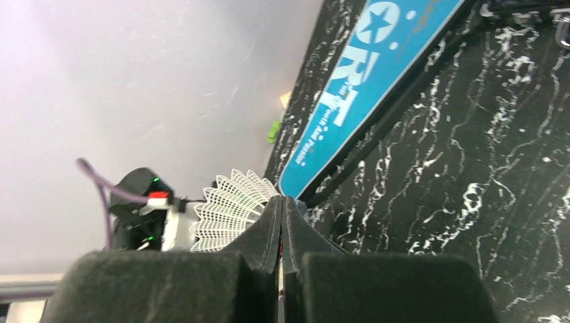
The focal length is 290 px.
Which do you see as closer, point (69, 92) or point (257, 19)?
point (69, 92)

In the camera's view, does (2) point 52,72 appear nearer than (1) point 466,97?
No

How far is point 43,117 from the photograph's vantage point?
1.926 ft

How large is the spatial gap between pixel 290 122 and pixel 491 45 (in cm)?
47.7

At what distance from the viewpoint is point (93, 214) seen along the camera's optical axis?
2.263ft

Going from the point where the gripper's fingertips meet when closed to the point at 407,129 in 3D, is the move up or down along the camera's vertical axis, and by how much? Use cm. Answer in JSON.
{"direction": "up", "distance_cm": 8.3}

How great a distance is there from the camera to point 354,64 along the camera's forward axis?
648 mm

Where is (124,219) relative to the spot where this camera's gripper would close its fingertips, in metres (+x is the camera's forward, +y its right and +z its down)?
(0.233, -0.211, 0.053)

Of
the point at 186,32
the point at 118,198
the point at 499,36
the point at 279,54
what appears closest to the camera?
the point at 118,198

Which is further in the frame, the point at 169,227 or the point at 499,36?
the point at 499,36

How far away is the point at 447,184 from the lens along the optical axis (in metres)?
0.453

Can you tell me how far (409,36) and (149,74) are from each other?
56.9 cm

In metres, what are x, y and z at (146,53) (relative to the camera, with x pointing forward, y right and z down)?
(0.658, -0.316, -0.253)

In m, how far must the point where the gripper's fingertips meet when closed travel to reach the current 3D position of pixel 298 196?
0.542

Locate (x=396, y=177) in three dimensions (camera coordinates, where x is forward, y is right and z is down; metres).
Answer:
(0.525, 0.201, 0.023)

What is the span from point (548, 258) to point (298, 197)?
17.54 inches

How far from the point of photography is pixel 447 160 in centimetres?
46.0

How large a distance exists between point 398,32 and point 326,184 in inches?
13.56

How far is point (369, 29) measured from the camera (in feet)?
2.084

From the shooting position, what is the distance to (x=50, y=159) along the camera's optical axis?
0.612 meters

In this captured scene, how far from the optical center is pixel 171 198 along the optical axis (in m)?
0.318

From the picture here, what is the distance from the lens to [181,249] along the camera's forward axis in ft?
1.068

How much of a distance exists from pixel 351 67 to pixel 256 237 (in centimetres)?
63.4

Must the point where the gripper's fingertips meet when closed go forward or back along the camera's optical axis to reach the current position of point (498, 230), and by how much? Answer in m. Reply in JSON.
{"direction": "forward", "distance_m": 0.240}

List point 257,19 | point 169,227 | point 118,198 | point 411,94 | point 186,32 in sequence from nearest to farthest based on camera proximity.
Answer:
point 169,227, point 118,198, point 411,94, point 186,32, point 257,19

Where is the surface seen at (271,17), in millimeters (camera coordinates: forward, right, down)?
(803, -39, -409)

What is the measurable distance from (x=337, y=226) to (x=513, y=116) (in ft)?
1.157
